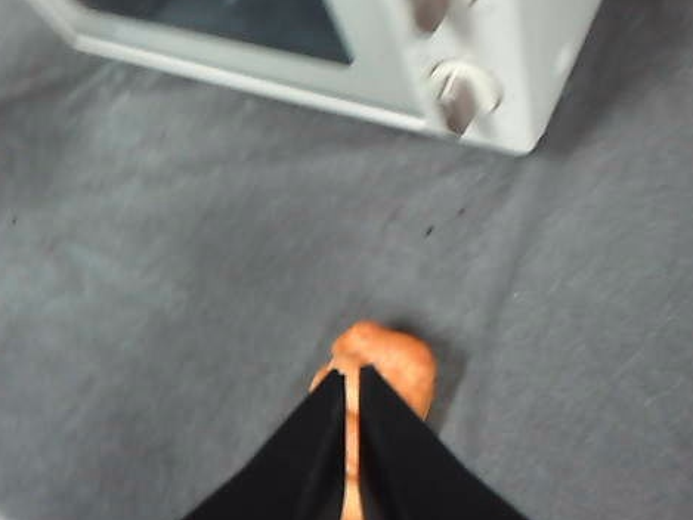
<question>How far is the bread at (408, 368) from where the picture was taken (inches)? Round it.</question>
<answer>13 inches</answer>
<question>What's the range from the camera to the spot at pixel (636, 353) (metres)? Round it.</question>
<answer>0.33 metres</answer>
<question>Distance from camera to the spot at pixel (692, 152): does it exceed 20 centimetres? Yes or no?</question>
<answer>Yes</answer>
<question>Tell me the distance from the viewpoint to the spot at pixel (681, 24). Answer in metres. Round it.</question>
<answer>0.40 metres</answer>
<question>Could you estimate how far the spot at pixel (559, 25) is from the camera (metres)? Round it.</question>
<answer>0.32 metres</answer>
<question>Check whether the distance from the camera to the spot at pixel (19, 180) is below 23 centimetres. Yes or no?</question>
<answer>No</answer>
